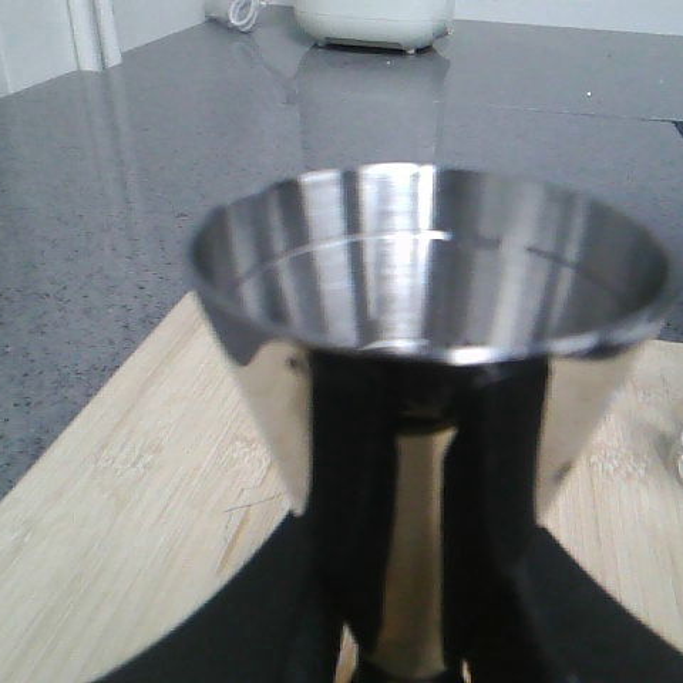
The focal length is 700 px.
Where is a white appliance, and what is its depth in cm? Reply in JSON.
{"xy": [401, 24], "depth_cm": 89.1}
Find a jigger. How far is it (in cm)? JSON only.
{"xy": [430, 327], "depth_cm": 10.9}
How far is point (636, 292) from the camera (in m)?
0.100
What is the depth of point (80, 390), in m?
0.285
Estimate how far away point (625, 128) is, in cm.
67.1
